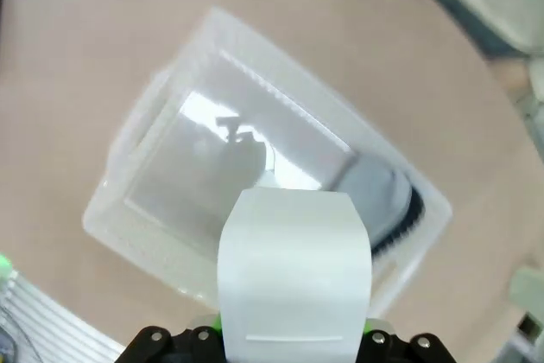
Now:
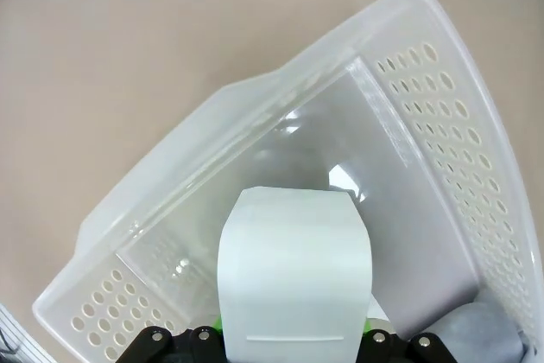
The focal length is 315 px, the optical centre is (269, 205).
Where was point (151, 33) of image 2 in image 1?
[132, 82]
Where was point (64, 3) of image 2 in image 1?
[72, 76]
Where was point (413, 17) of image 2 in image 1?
[261, 34]
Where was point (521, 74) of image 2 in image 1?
[337, 37]
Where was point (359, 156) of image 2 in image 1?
[254, 113]
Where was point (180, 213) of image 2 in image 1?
[170, 175]
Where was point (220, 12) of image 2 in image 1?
[165, 63]
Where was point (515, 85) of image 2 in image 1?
[333, 45]
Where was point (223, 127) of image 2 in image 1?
[181, 120]
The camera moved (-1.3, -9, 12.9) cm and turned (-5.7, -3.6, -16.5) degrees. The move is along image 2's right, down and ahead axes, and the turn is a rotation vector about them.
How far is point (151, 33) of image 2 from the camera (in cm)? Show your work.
In image 1: (132, 82)
Lens distortion: too large to triangulate
Depth ≈ 14.5 cm
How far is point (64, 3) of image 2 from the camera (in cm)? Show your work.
In image 1: (72, 76)
Lens distortion: too large to triangulate
Depth ≈ 14.0 cm
